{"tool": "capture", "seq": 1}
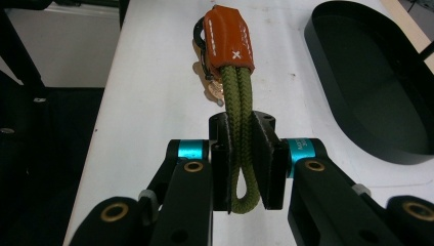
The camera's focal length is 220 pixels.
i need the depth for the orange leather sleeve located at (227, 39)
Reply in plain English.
Roughly 85mm from the viewpoint.
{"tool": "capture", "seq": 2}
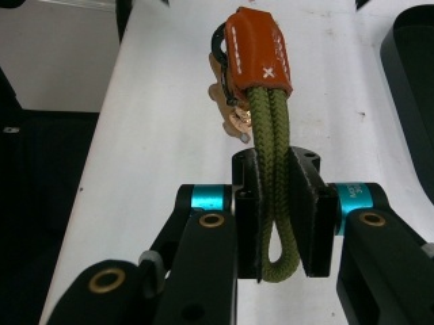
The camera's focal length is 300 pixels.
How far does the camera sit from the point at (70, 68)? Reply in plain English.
1200mm, roughly.
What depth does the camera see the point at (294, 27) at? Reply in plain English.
Close to 356mm.
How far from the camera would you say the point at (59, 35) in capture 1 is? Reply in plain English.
1235mm, roughly.
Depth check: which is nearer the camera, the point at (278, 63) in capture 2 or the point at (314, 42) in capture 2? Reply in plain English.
The point at (278, 63) in capture 2 is closer to the camera.
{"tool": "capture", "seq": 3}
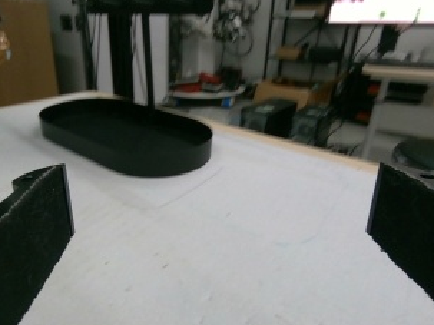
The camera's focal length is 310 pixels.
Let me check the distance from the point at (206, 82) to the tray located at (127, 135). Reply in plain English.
The distance is about 2694mm.
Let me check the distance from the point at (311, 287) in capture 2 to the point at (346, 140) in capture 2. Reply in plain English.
That's roughly 143mm.
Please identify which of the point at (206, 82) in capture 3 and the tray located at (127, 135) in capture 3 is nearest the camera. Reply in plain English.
The tray located at (127, 135) in capture 3 is closer.
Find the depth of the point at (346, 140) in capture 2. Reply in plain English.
Roughly 278mm from the viewpoint.
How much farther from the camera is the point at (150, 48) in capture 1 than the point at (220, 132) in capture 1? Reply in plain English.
242mm.
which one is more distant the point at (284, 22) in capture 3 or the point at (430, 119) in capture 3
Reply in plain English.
It would be the point at (284, 22) in capture 3.
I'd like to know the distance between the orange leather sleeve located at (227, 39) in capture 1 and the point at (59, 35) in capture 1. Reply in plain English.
I'd say 1523mm.
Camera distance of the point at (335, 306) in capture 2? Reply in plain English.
The camera is 207mm from the point at (335, 306) in capture 2.
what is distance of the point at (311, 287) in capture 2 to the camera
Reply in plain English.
Somewhere near 213mm.
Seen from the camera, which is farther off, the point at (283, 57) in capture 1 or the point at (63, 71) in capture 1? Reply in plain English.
The point at (63, 71) in capture 1, I'd say.
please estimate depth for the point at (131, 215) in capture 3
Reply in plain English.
Maybe 283mm.
